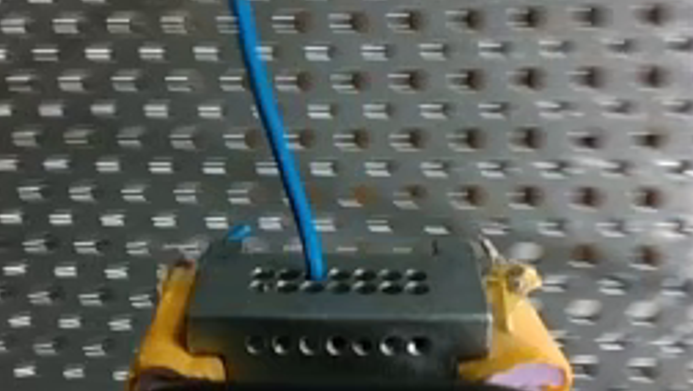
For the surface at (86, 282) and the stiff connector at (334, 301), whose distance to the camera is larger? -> surface at (86, 282)
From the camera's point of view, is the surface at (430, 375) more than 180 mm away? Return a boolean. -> False
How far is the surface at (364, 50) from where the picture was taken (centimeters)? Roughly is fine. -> 29
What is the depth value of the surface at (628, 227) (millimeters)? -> 285
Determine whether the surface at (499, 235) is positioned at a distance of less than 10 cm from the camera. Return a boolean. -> False
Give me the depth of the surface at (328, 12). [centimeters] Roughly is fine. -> 29
